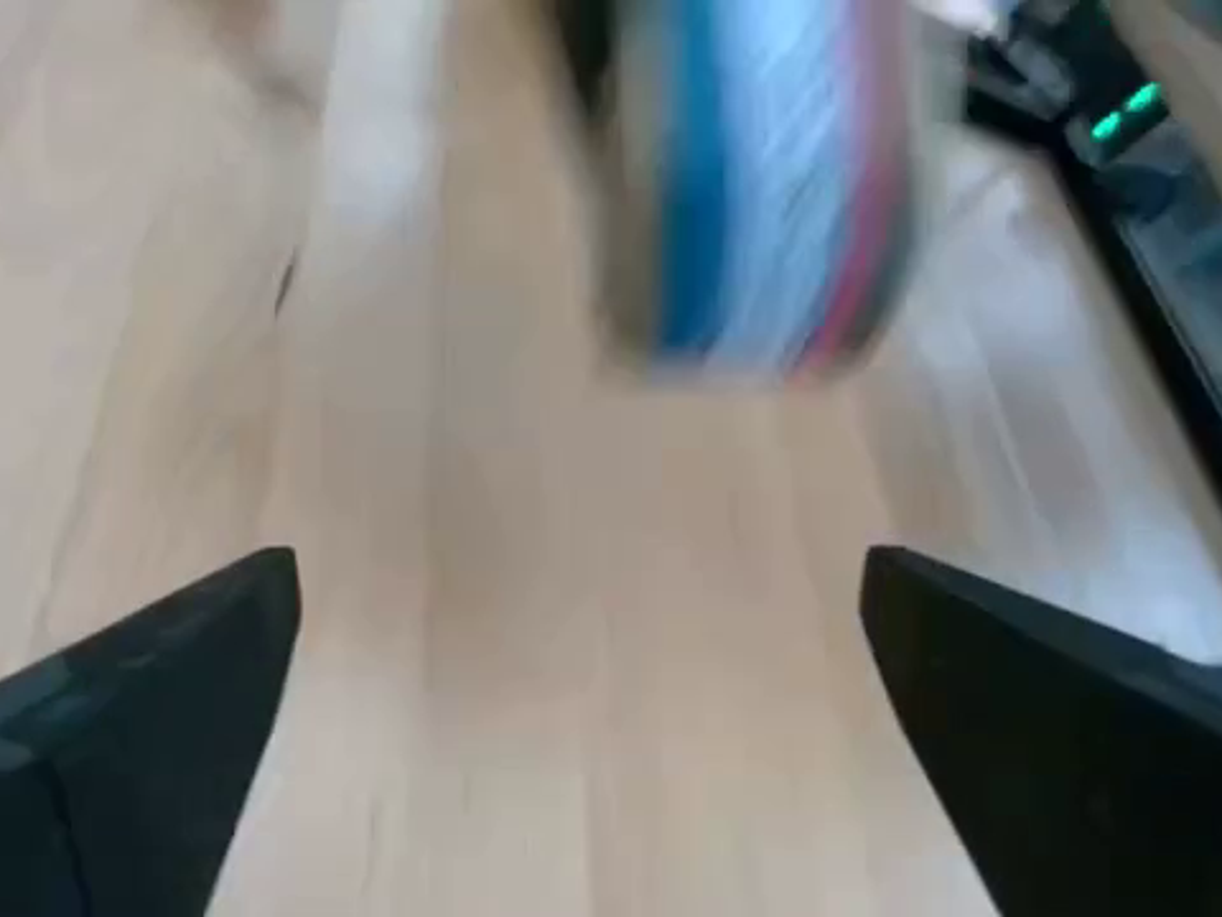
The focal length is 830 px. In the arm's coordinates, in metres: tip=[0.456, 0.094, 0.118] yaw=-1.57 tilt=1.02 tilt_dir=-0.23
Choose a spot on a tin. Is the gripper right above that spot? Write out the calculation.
Tin: at (754, 179)
Where the gripper would land: (369, 801)
Offset right in the picture ≈ 0.018 m
Offset up in the picture ≈ 0.059 m
Picture right, in the arm's axes = (cos(yaw), sin(yaw)) = (cos(-1.57), sin(-1.57)) = (0.001, -1.000)
Picture up, in the arm's axes = (-sin(yaw), cos(yaw)) = (1.000, 0.001)
Move = offset right × picture right + offset up × picture up = 0.018 × (0.001, -1.000) + 0.059 × (1.000, 0.001) = (0.059, -0.018) m
New position = tip + move = (0.456, 0.094) + (0.059, -0.018) = (0.515, 0.076) m
Length of the move = √(0.059² + (-0.018)²) = 0.062 m
Lined up (within 0.02 m)? 0.062 ≥ 0.02, so no
